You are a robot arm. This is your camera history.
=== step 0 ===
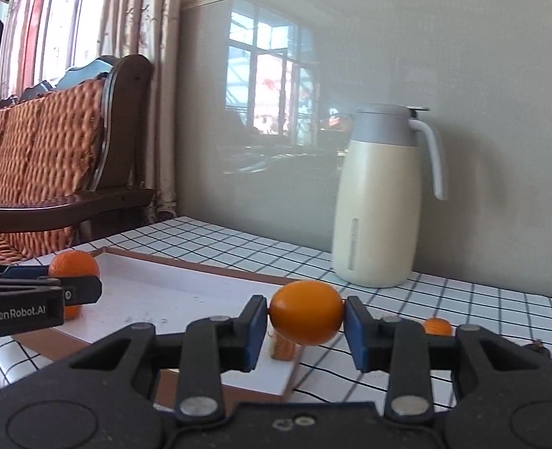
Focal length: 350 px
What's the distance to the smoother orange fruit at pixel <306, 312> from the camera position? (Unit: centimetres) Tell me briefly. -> 13.1 centimeters from the camera.
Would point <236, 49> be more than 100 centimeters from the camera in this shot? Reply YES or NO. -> NO.
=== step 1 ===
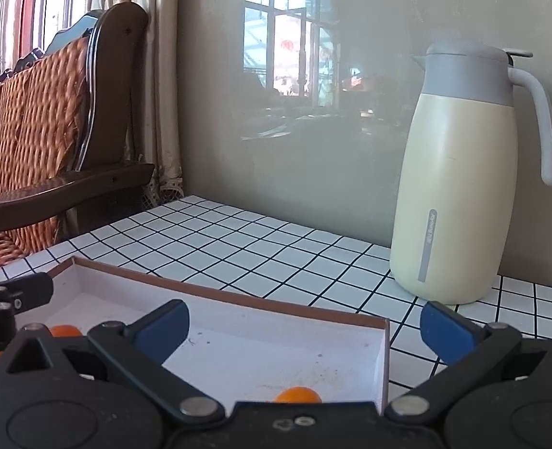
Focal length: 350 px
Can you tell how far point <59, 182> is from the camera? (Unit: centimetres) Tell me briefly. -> Looks like 55.1 centimeters.
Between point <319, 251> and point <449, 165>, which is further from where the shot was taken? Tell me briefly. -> I think point <319, 251>.
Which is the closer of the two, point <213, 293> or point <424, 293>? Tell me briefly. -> Pretty sure it's point <213, 293>.
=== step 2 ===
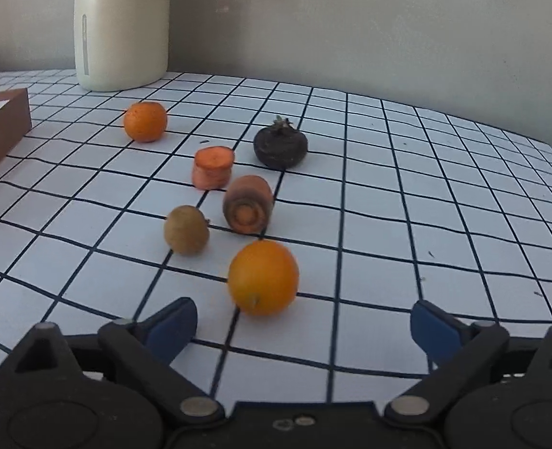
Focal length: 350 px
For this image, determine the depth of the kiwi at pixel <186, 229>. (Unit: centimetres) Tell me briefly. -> Its depth is about 18.1 centimeters.
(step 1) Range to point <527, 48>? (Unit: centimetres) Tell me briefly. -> 32.8 centimeters.
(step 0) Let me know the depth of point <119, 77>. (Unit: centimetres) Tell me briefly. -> I'd say 74.8 centimeters.
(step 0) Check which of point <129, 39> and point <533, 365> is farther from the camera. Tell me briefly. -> Point <129, 39> is further.
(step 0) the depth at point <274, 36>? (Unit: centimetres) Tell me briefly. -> Roughly 69.1 centimeters from the viewpoint.
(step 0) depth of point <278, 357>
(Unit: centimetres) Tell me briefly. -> It's about 35.3 centimeters away.
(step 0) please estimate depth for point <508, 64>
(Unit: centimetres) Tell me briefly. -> 46.1 centimeters or so.
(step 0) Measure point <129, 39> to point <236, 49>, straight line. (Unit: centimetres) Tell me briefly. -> Somewhere around 33.4 centimeters.
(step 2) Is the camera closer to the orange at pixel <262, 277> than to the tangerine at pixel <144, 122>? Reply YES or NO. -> YES.
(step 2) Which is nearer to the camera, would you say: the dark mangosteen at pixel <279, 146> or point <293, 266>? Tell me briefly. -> The closer one is point <293, 266>.
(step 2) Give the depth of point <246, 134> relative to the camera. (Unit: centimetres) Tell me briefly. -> About 32.8 centimeters from the camera.
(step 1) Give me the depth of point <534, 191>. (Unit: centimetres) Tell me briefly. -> Approximately 37.5 centimeters.
